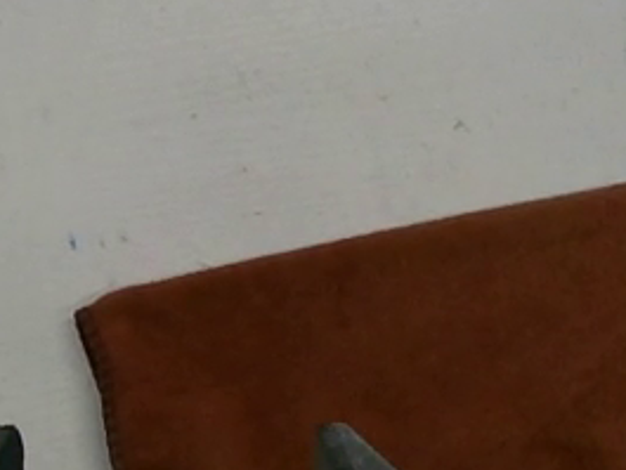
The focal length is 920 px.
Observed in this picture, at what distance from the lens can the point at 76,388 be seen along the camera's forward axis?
1.012 feet

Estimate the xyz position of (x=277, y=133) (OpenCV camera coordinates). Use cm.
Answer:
(-1.4, -3.8, 35.5)

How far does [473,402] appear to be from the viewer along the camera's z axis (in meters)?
0.335

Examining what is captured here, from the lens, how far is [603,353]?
35.4cm

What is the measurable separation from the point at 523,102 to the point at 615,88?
43 mm

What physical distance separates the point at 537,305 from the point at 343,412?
0.087 metres

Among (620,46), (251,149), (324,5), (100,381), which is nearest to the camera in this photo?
(100,381)

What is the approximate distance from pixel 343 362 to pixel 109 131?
12.0cm

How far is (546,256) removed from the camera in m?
0.361

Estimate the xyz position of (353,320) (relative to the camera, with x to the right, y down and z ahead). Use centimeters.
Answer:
(1.4, 3.1, 33.3)

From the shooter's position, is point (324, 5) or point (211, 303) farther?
point (324, 5)

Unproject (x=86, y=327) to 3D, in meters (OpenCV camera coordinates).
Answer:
(-0.078, 0.032, 0.309)

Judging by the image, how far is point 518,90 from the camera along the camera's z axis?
38.6 cm

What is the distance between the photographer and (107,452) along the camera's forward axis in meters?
0.305

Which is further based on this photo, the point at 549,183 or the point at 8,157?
the point at 549,183

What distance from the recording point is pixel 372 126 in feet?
1.198

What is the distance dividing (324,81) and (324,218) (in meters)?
0.056

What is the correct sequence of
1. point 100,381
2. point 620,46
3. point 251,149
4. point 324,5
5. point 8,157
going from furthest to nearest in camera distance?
point 620,46
point 324,5
point 251,149
point 8,157
point 100,381

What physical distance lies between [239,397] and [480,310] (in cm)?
9.7

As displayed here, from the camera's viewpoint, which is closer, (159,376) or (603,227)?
(159,376)

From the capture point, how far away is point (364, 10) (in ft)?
1.243

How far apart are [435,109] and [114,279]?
0.145 metres

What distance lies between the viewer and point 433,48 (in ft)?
1.253
